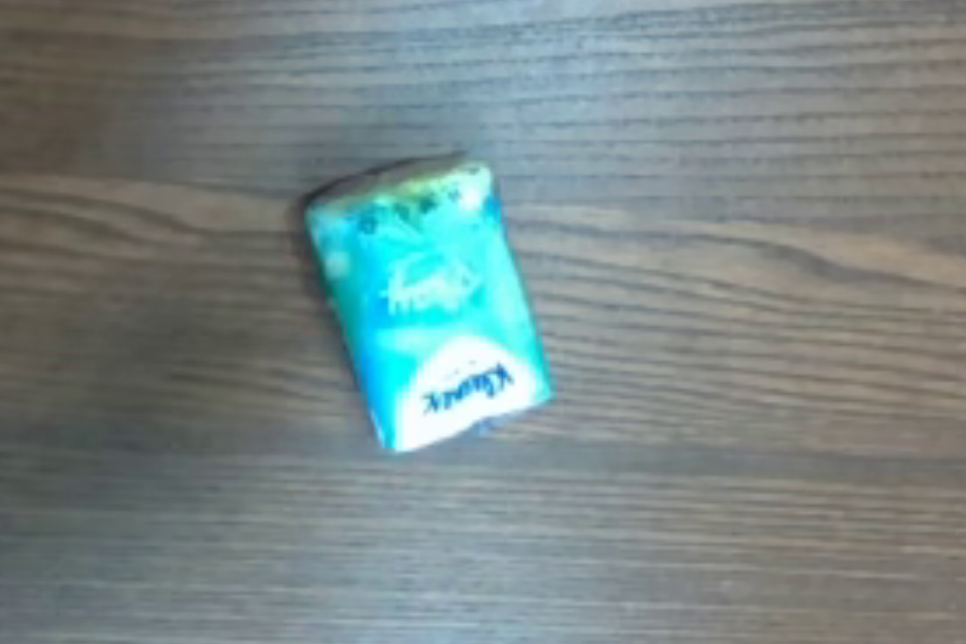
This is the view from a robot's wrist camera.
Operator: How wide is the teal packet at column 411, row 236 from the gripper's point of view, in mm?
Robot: 50
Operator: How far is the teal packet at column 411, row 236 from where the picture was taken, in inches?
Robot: 12.2
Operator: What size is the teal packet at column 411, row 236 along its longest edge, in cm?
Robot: 7.5
